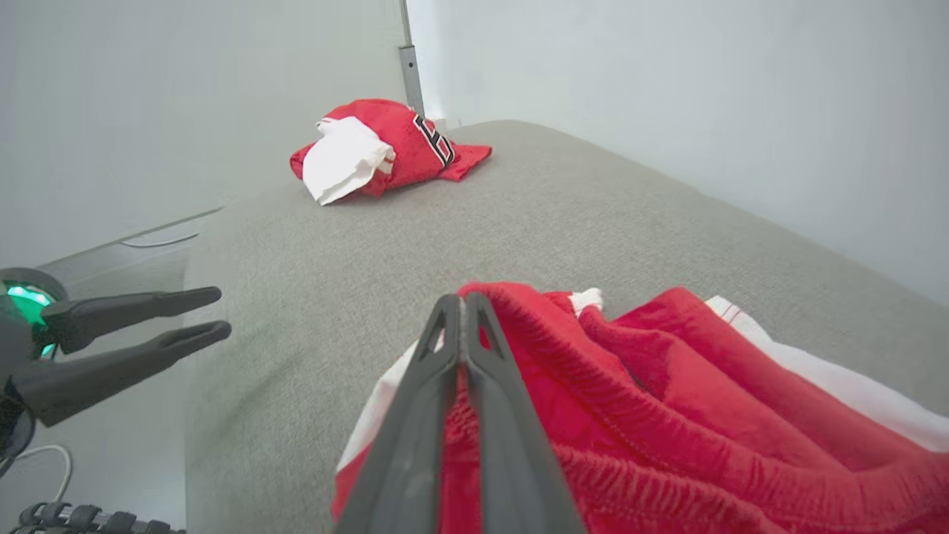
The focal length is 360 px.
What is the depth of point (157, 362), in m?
0.18
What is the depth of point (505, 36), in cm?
76.8
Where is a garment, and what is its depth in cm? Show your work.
Location: (430, 156)
Edge pixels: (399, 104), (414, 182)
Size in pixels = √((414 - 399)² + (182 - 104)²) = 79 px
True size ≈ 9.0 cm
Distance = focal length · true size / size in pixels = 360 · 9.0 / 79 = 41.0 cm
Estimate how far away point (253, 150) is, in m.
0.93
